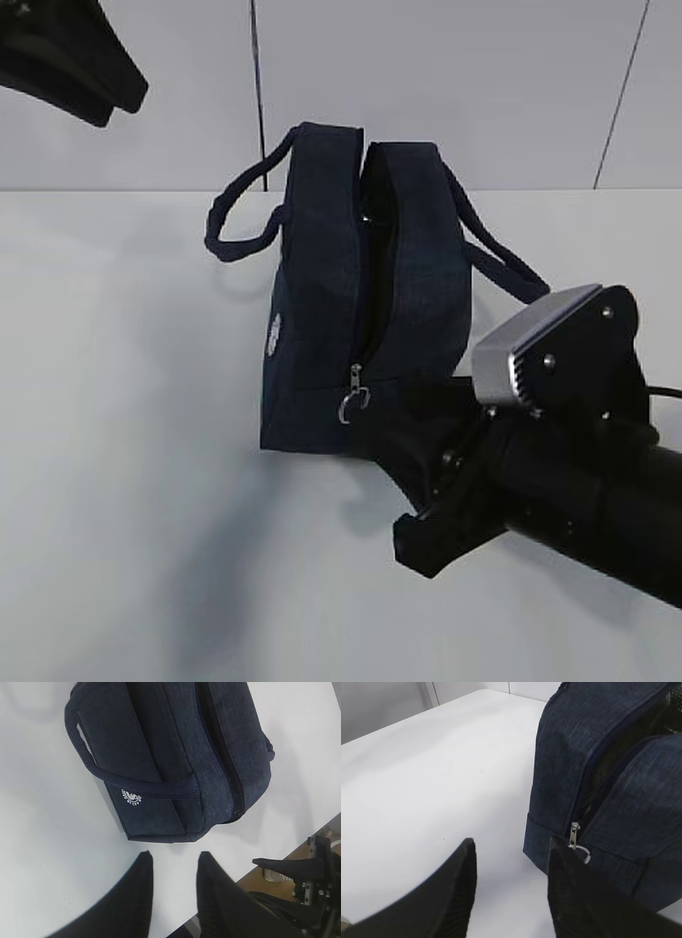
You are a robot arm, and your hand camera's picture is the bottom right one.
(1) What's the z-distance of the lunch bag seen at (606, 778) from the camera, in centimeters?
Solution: 16.3 cm, roughly.
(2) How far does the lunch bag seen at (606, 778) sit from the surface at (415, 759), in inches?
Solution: I'd say 18.1 in.
